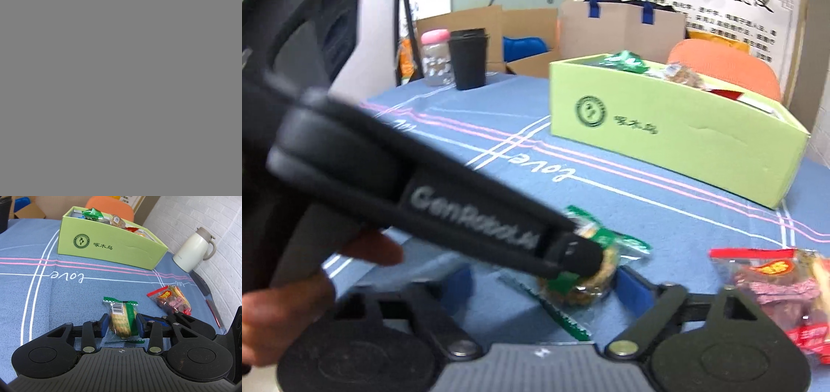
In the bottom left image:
**Question:** I'd like the distance from the camera to the white thermos jug located at (193, 249).
[a] 7 inches
[b] 11 inches
[c] 18 inches
**Answer:** c

**Question:** So which is further, pixel (27, 297) or the green box located at (108, 246)?
[a] pixel (27, 297)
[b] the green box located at (108, 246)
**Answer:** b

**Question:** Say the depth of the green-wrapped biscuit packet located at (122, 322).
[a] 6 inches
[b] 9 inches
[c] 15 inches
[d] 3 inches
**Answer:** a

